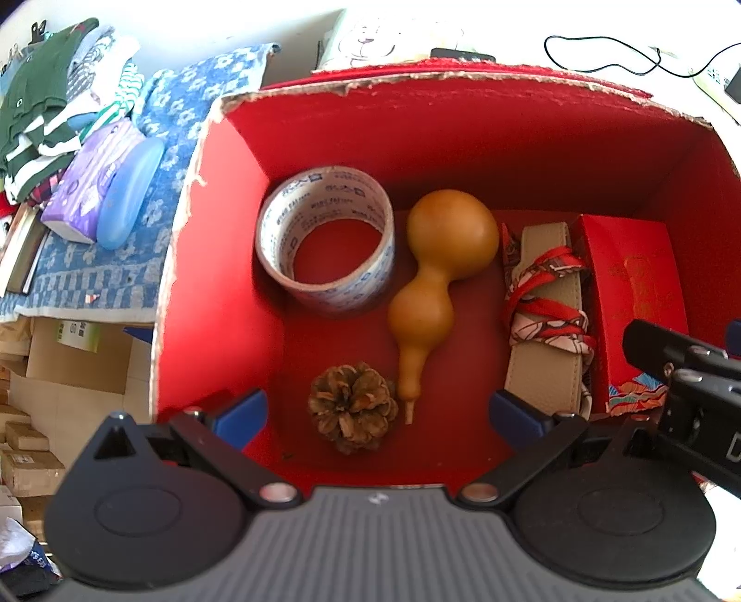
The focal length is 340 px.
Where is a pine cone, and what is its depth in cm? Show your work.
Pixel: (353, 408)
Opposite edges: (319, 376), (384, 434)
Size in pixels = √((384 − 319)² + (434 − 376)²) = 87 px
Actual size ≈ 4.7 cm
Depth = focal length × actual size / size in pixels = 340 × 4.7 / 87 = 18.4 cm
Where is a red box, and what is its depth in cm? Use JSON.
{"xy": [634, 279], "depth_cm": 17.4}
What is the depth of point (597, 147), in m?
0.159
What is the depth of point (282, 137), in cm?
16.4
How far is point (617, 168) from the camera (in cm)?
17.2
